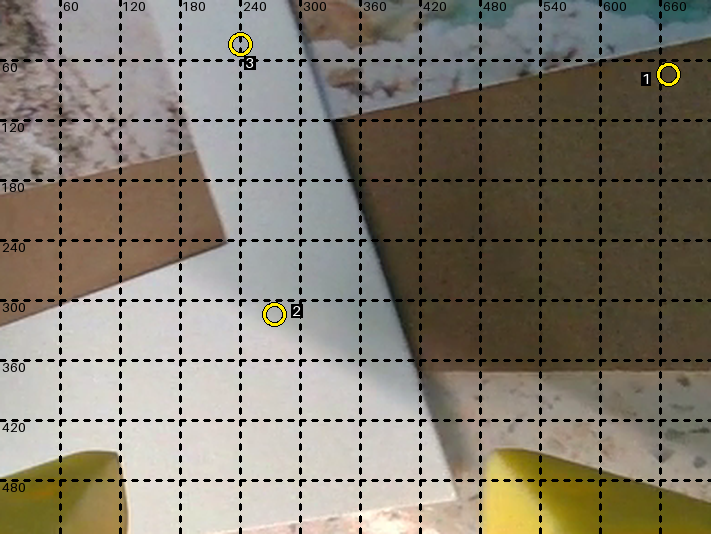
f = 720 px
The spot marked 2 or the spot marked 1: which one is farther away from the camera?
The spot marked 2.
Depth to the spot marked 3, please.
Around 11.8 cm.
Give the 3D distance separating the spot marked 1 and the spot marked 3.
Around 6.5 cm.
